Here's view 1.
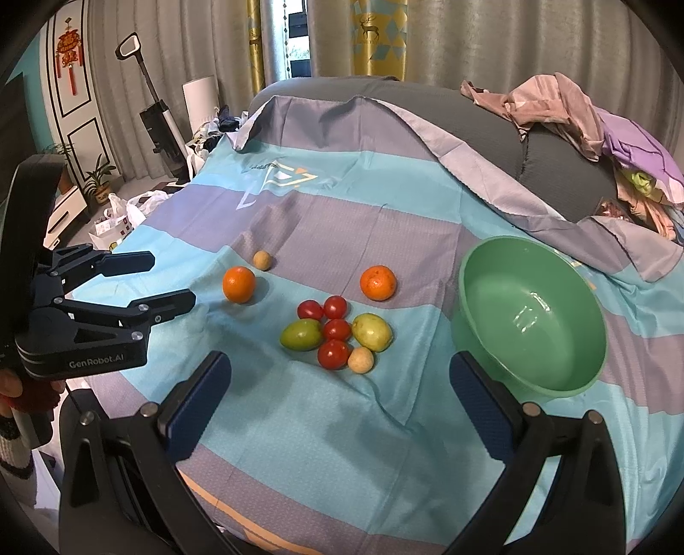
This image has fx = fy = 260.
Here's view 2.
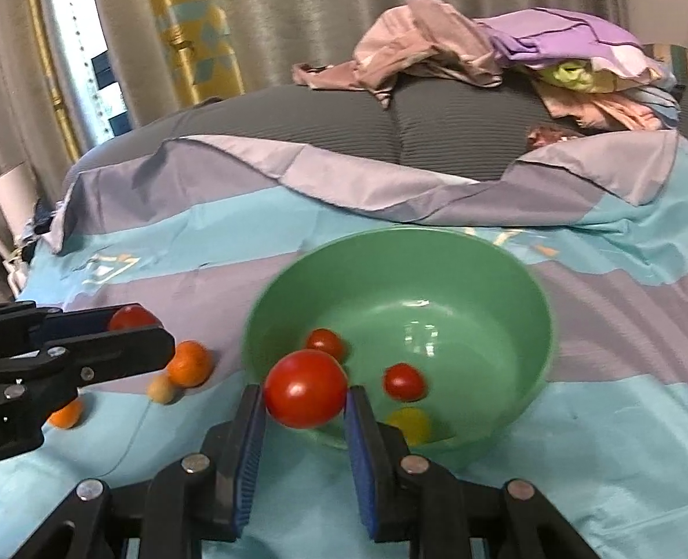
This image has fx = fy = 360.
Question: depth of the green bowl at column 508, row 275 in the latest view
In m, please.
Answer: approximately 0.248 metres

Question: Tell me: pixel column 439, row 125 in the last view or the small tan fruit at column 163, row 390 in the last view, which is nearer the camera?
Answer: the small tan fruit at column 163, row 390 in the last view

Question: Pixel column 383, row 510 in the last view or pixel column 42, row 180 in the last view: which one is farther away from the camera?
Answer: pixel column 42, row 180 in the last view

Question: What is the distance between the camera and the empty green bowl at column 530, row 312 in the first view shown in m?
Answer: approximately 0.283 metres

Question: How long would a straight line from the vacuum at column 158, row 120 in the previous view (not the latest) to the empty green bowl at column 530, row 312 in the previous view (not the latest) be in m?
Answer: approximately 1.628 metres

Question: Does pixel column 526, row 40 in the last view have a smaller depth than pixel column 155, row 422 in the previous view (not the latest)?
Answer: no

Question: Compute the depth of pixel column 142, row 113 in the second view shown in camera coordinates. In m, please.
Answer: approximately 0.910 metres

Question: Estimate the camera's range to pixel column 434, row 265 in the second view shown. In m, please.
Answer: approximately 0.298 metres

